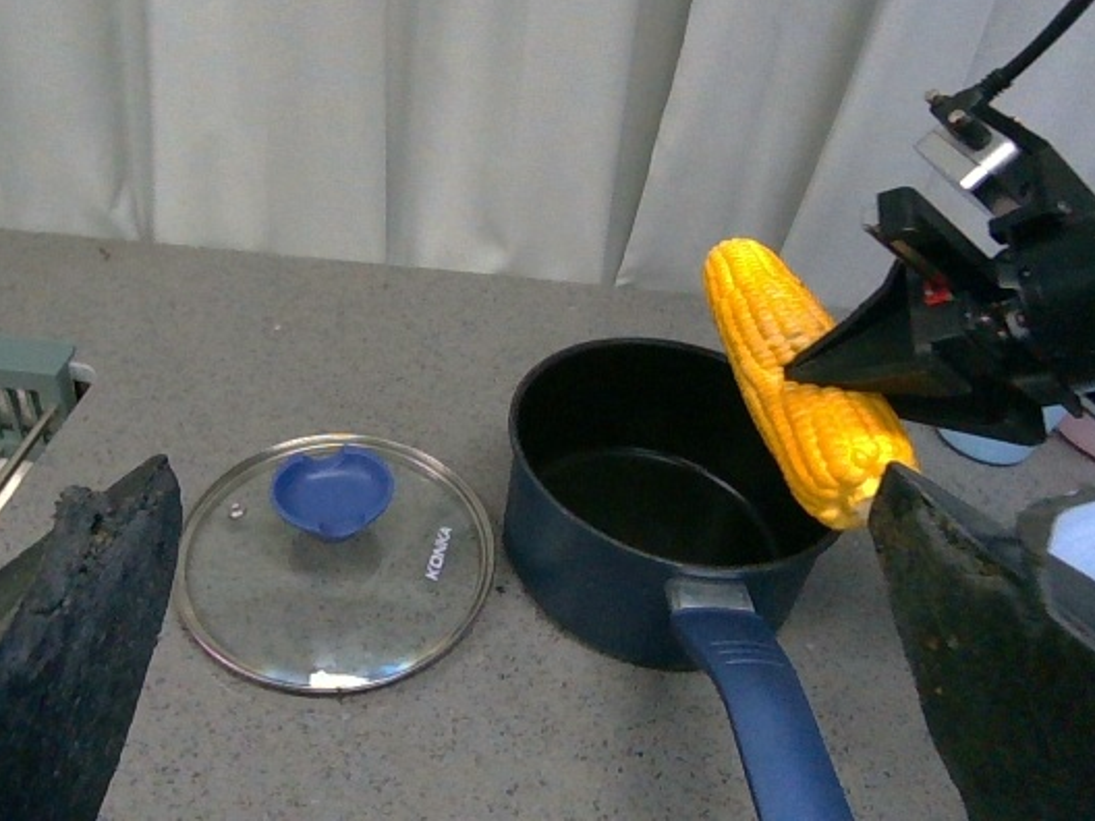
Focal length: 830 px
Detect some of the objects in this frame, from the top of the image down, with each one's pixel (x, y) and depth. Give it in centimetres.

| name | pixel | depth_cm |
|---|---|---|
| dark blue pot | [648, 513] | 48.5 |
| silver pot lid | [316, 564] | 44.5 |

